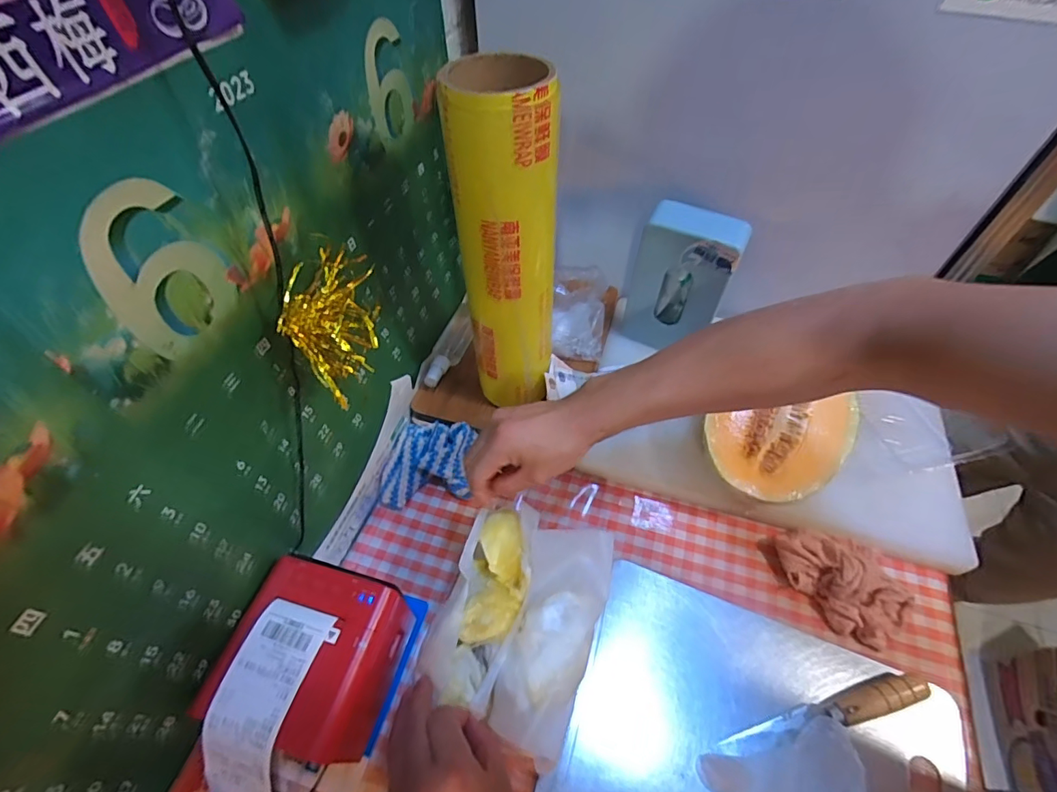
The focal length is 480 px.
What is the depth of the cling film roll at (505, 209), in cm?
47.4
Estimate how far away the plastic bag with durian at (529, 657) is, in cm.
42.7
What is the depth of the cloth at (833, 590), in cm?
49.5
